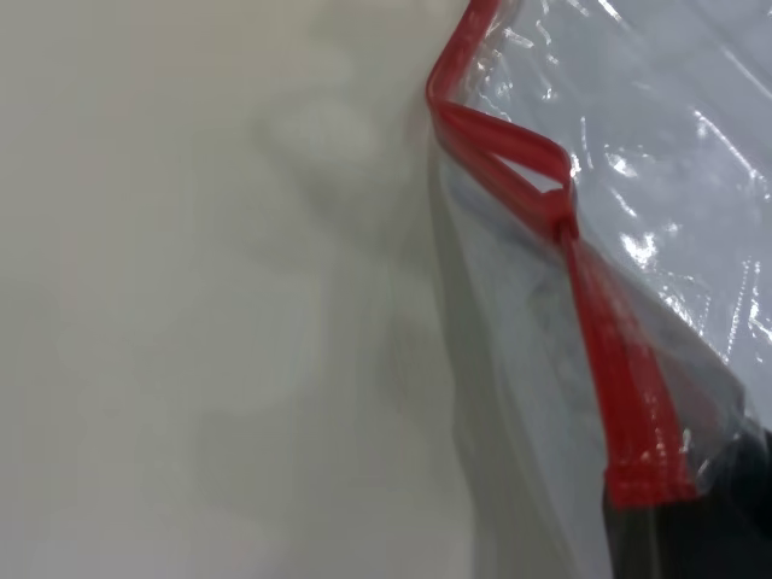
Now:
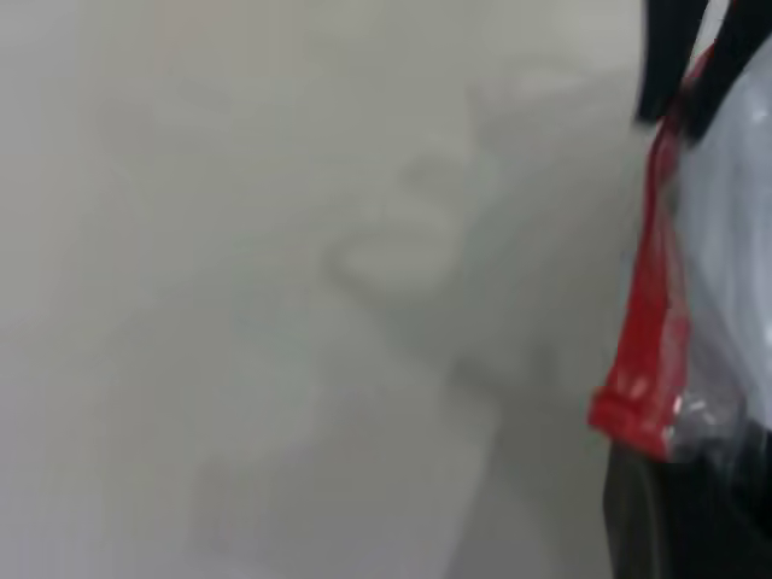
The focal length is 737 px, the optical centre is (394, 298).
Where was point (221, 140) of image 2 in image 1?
[144, 26]
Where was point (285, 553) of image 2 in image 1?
[260, 420]
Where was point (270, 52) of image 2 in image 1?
out of view
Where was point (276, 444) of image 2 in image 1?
[240, 321]
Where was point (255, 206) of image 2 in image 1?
[187, 90]
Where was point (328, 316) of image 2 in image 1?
[277, 191]
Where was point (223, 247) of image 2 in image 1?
[160, 136]
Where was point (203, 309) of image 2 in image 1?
[148, 200]
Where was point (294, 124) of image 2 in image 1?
out of view
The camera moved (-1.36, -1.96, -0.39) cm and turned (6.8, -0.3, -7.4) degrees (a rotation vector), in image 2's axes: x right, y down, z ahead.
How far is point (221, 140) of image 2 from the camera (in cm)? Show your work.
In image 1: (144, 26)
Lens distortion: small
With the camera's turn undone = (144, 26) rotated by (-6.8, 0.3, 7.4) degrees = (188, 94)
Shift in y = 94 - 140 = -46 px
Pixels from centre = 94 - 298 = -204 px
Depth = (focal length · move down - pixels from centre · move ahead) / shift = (737 · (-1.96) - (-204) · (-0.39)) / (-46) = (-1444.52 - 79.56) / (-46) = -1524.08 / (-46) = 33.1 cm
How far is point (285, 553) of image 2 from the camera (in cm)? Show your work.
In image 1: (260, 420)
Lens distortion: small
With the camera's turn undone = (260, 420) rotated by (-6.8, 0.3, 7.4) degrees = (240, 493)
Shift in y = 493 - 553 = -60 px
Pixels from centre = 493 - 298 = 195 px
Depth = (focal length · move down - pixels from centre · move ahead) / shift = (737 · (-1.96) - 195 · (-0.39)) / (-60) = (-1444.52 - (-76.05)) / (-60) = -1368.47 / (-60) = 22.8 cm
